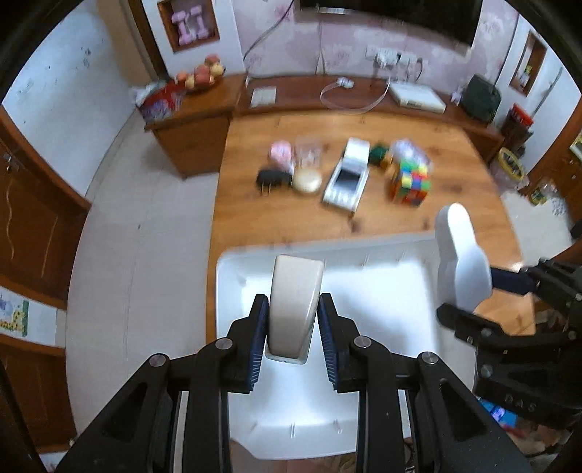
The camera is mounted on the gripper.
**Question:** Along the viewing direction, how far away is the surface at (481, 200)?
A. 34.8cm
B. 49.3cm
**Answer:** A

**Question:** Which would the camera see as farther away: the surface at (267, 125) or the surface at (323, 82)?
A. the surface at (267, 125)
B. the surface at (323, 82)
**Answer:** B

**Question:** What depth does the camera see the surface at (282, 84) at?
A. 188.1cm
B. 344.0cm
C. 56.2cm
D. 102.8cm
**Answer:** D

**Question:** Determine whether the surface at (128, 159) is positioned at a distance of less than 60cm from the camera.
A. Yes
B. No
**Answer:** B

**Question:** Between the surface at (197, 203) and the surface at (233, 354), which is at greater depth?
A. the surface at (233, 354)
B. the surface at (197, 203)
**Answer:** B

